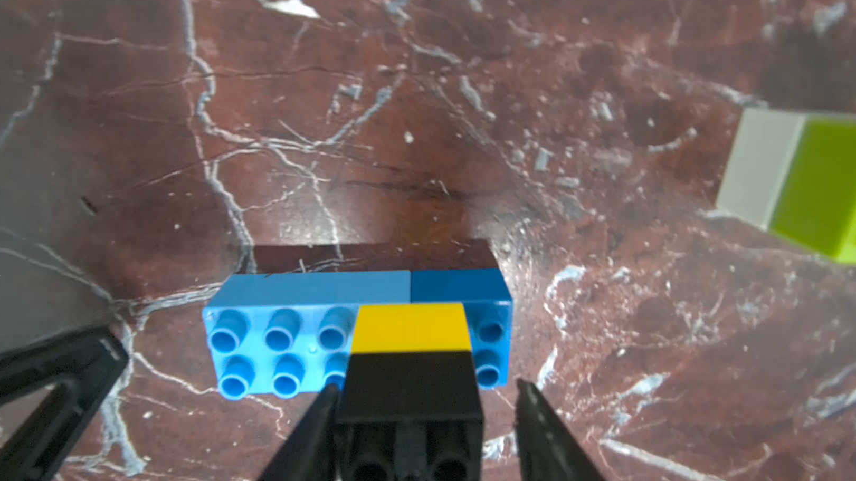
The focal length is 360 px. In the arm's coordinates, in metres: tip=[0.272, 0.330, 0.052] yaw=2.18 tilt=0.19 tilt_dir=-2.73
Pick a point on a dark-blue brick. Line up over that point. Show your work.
Dark-blue brick: at (457, 284)
Spot straight below the gripper: (430, 400)
Offset right in the picture ≈ 0.009 m
Offset up in the picture ≈ 0.017 m
Picture right, in the arm's axes = (cos(yaw), sin(yaw)) = (cos(2.18), sin(2.18)) = (-0.572, 0.820)
Picture up, in the arm's axes = (-sin(yaw), cos(yaw)) = (-0.820, -0.572)
Move = offset right × picture right + offset up × picture up = 0.009 × (-0.572, 0.820) + 0.017 × (-0.820, -0.572) = (-0.019, -0.002) m
New position = tip + move = (0.272, 0.330) + (-0.019, -0.002) = (0.253, 0.328) m
Distance to move = √((-0.019)² + (-0.002)²) = 0.019 m
Lined up before the move (within 0.02 m)? 0.019 < 0.02, so yes
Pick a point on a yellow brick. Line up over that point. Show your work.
Yellow brick: at (409, 327)
Spot straight below the gripper: (430, 400)
Offset right in the picture ≈ -0.006 m
Offset up in the picture ≈ 0.021 m
Picture right, in the arm's axes = (cos(yaw), sin(yaw)) = (cos(2.18), sin(2.18)) = (-0.572, 0.820)
Picture up, in the arm's axes = (-sin(yaw), cos(yaw)) = (-0.820, -0.572)
Move = offset right × picture right + offset up × picture up = -0.006 × (-0.572, 0.820) + 0.021 × (-0.820, -0.572) = (-0.014, -0.017) m
New position = tip + move = (0.272, 0.330) + (-0.014, -0.017) = (0.258, 0.313) m
Distance to move = √((-0.014)² + (-0.017)²) = 0.022 m
Lined up before the move (within 0.02 m)? 0.022 ≥ 0.02, so no
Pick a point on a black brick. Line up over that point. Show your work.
Black brick: at (411, 387)
Spot straight below the gripper: (430, 400)
Offset right in the picture ≈ -0.005 m
Offset up in the picture ≈ 0.017 m
Picture right, in the arm's axes = (cos(yaw), sin(yaw)) = (cos(2.18), sin(2.18)) = (-0.572, 0.820)
Picture up, in the arm's axes = (-sin(yaw), cos(yaw)) = (-0.820, -0.572)
Move = offset right × picture right + offset up × picture up = -0.005 × (-0.572, 0.820) + 0.017 × (-0.820, -0.572) = (-0.011, -0.014) m
New position = tip + move = (0.272, 0.330) + (-0.011, -0.014) = (0.261, 0.316) m
Distance to move = √((-0.011)² + (-0.014)²) = 0.018 m
Lined up before the move (within 0.02 m)? 0.018 < 0.02, so yes
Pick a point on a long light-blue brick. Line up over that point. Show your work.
Long light-blue brick: at (284, 319)
Spot straight below the gripper: (430, 400)
Offset right in the picture ≈ -0.044 m
Offset up in the picture ≈ 0.012 m
Picture right, in the arm's axes = (cos(yaw), sin(yaw)) = (cos(2.18), sin(2.18)) = (-0.572, 0.820)
Picture up, in the arm's axes = (-sin(yaw), cos(yaw)) = (-0.820, -0.572)
Move = offset right × picture right + offset up × picture up = -0.044 × (-0.572, 0.820) + 0.012 × (-0.820, -0.572) = (0.015, -0.043) m
New position = tip + move = (0.272, 0.330) + (0.015, -0.043) = (0.287, 0.287) m
Distance to move = √(0.015² + (-0.043)²) = 0.046 m
Lined up before the move (within 0.02 m)? 0.046 ≥ 0.02, so no
